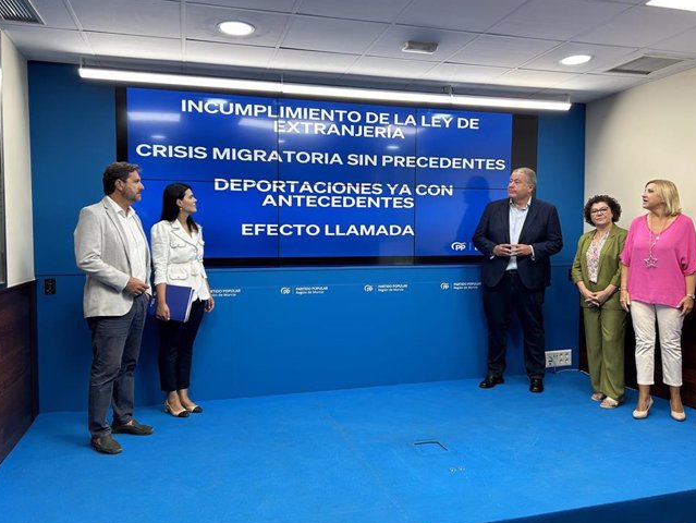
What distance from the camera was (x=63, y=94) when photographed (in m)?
3.68

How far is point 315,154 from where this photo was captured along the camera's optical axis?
418 cm

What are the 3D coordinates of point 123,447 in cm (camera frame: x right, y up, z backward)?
(-129, -106, -302)

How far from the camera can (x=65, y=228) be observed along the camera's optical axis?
3703 millimetres

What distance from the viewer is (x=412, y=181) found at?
4399mm

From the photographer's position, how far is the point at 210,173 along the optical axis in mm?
3957

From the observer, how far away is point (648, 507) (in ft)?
8.05

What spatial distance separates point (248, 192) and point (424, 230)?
1.48 meters

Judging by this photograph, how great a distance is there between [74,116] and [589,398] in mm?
4273

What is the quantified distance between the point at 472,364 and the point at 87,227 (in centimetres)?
317

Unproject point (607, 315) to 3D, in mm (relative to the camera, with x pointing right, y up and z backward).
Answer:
(1880, -391, -3843)

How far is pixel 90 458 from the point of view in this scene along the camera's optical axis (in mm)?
2885

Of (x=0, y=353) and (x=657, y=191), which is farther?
(x=657, y=191)

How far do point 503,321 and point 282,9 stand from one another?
2.86m

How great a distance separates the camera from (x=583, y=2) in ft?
9.15

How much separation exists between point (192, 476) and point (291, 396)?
144 cm

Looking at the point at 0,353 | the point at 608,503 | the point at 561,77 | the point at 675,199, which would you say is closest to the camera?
the point at 608,503

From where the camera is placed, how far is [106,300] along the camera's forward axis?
113 inches

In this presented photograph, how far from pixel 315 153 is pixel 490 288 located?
1776 millimetres

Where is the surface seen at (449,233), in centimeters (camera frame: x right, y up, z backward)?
(86, 24, -451)

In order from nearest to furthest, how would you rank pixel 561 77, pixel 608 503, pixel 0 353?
pixel 608 503 → pixel 0 353 → pixel 561 77

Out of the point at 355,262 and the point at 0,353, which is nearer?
the point at 0,353

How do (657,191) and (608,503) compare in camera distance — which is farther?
(657,191)
